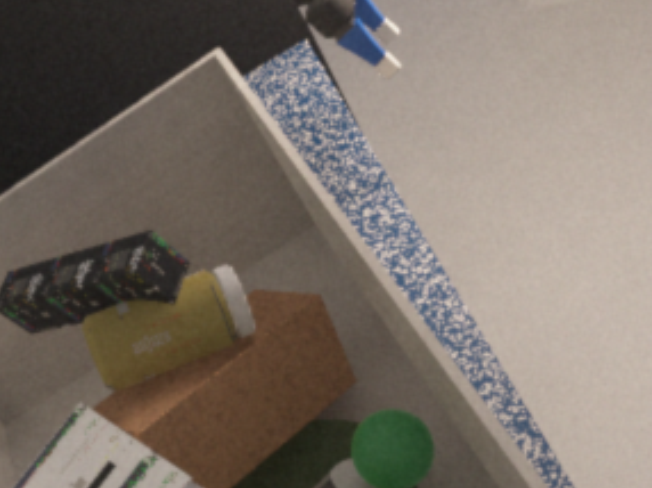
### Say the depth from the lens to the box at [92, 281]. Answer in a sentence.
I'd estimate 0.74 m.

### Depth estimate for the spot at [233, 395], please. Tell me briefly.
Approximately 0.74 m.

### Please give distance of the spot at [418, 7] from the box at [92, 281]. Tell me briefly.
Looks like 1.84 m.

